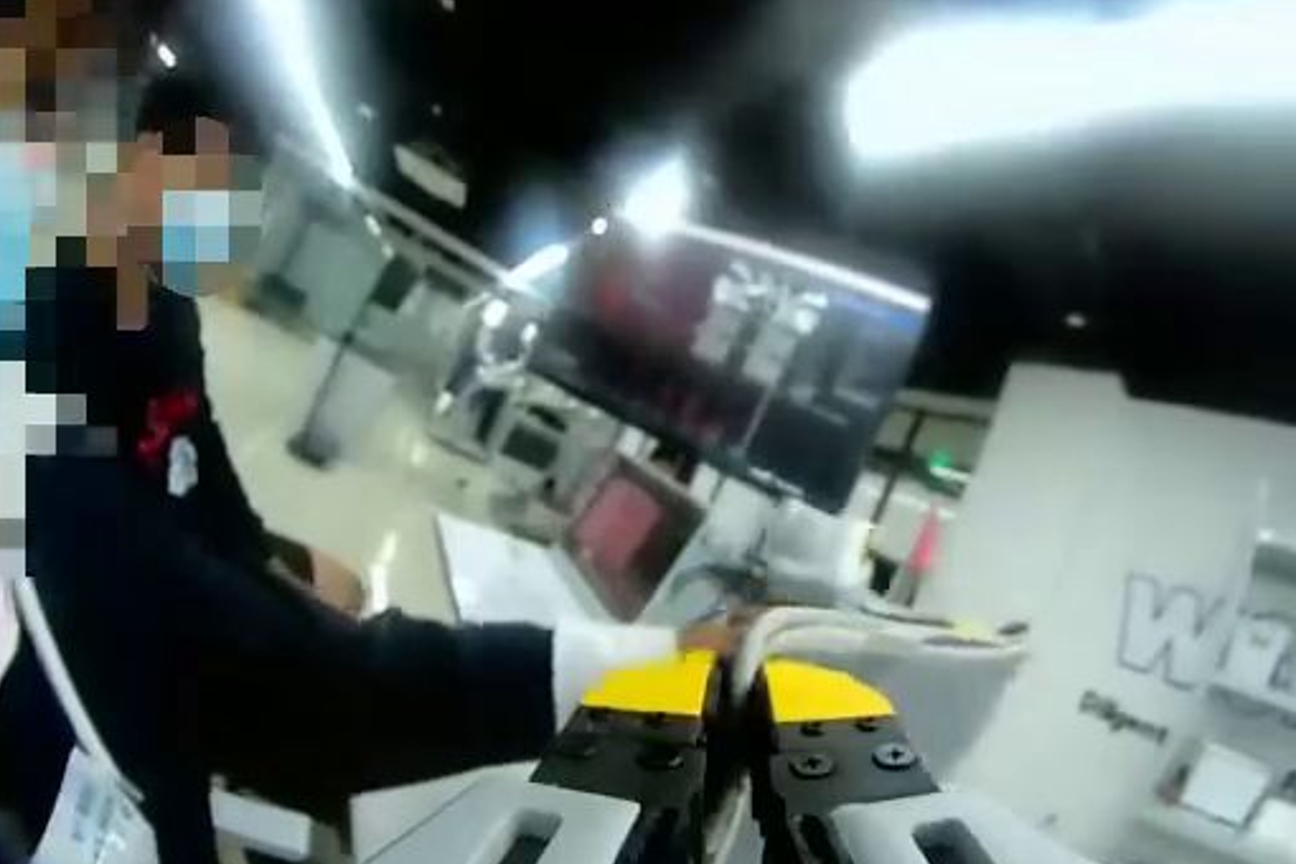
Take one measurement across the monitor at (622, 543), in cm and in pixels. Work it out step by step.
Actual size ≈ 21.5 cm
Edges: (593, 589), (665, 478)
Size in pixels = √((665 - 593)² + (589 - 478)²) = 132 px
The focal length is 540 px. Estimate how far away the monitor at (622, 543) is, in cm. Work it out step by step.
Depth = focal length × actual size / size in pixels = 540 × 21.5 / 132 = 88.0 cm
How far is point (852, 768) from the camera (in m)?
0.071
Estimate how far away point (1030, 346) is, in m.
2.922
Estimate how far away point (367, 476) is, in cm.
330.6
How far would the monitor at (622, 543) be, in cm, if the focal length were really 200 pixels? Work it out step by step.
Depth = focal length × actual size / size in pixels = 200 × 21.5 / 132 = 32.6 cm
